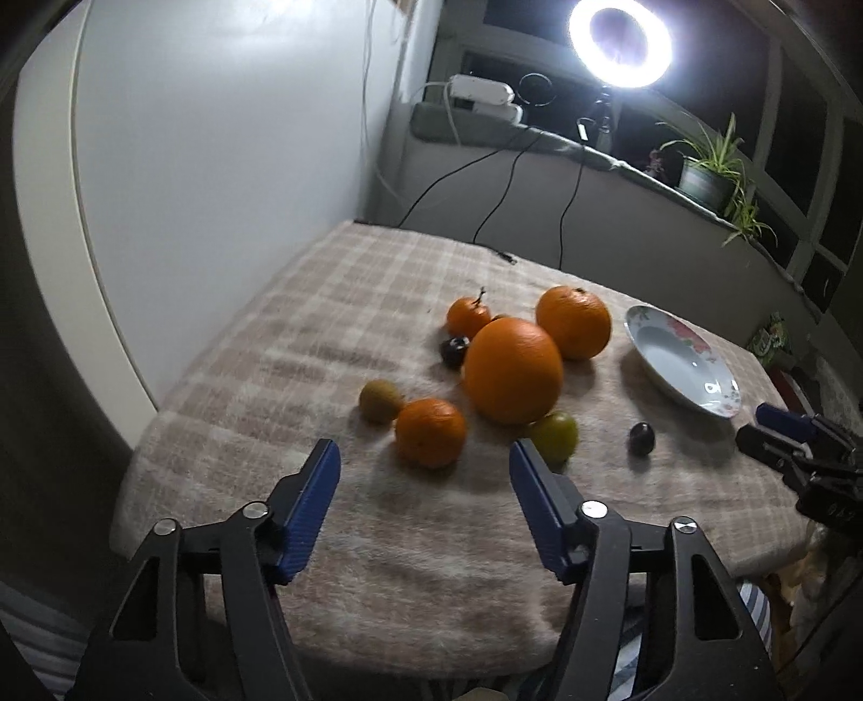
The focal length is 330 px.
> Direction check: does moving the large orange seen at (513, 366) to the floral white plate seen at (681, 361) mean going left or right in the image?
right
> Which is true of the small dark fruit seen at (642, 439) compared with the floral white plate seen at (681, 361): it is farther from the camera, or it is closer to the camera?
closer
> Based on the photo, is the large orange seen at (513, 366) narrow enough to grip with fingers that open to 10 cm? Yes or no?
Yes.
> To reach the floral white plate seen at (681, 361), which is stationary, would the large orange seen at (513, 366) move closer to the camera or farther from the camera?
farther
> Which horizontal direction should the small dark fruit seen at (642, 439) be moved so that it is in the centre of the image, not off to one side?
left
